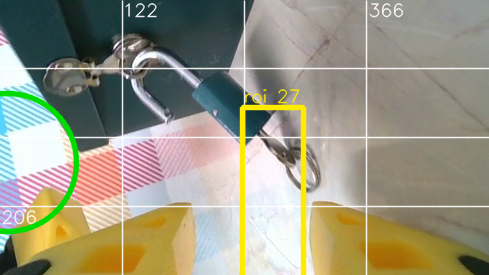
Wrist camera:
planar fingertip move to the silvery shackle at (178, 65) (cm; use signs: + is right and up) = [-2.4, 2.6]
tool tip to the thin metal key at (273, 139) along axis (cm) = 4.4
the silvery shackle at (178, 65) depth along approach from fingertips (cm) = 4.2
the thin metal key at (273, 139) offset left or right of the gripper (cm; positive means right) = 0.9
